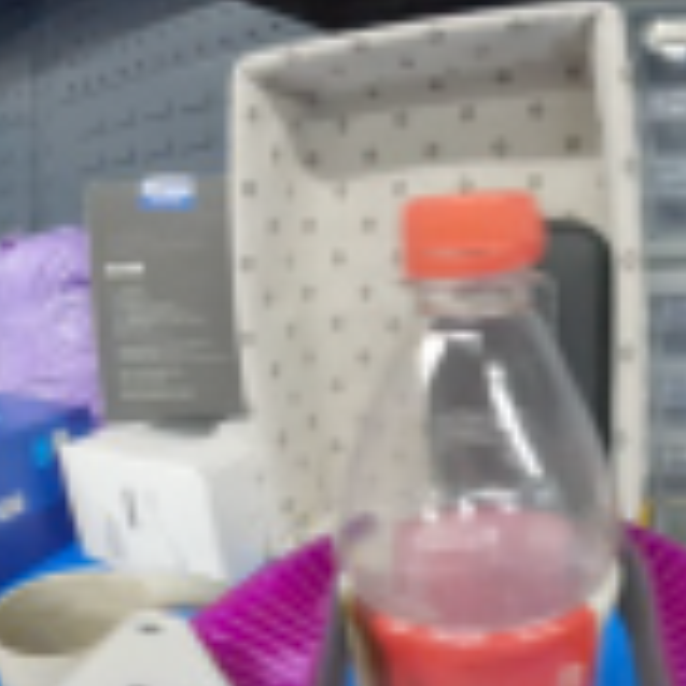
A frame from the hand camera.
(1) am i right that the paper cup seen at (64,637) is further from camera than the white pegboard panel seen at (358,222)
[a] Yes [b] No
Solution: b
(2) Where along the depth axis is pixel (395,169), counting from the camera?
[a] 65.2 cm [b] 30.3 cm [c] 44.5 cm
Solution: c
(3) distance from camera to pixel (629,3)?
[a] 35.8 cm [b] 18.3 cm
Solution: a
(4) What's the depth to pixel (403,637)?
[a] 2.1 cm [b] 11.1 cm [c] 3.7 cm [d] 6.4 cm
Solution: b
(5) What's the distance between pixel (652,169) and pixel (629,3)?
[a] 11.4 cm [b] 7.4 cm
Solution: a
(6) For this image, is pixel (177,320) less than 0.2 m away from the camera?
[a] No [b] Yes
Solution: a
